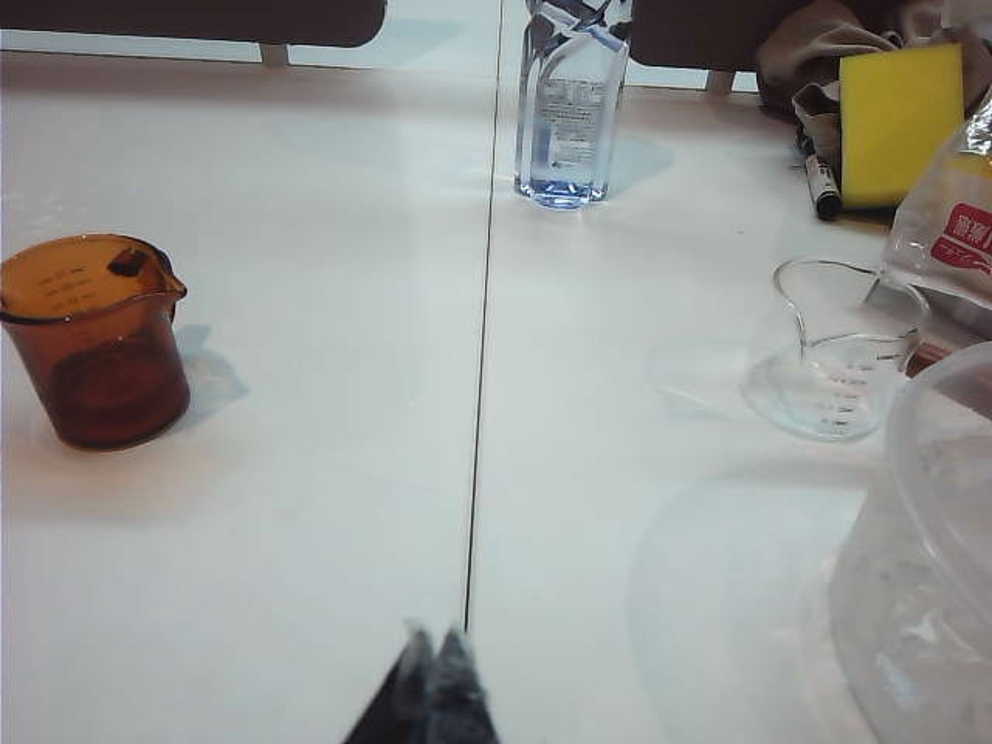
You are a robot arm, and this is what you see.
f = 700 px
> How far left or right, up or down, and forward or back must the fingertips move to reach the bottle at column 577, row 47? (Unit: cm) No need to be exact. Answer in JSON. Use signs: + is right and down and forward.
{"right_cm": 4, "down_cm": -3, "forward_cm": 36}
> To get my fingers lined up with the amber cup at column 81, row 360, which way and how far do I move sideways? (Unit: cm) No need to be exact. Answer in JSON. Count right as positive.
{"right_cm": -14}
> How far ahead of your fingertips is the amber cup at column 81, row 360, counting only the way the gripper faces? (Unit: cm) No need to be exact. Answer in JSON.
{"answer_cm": 14}
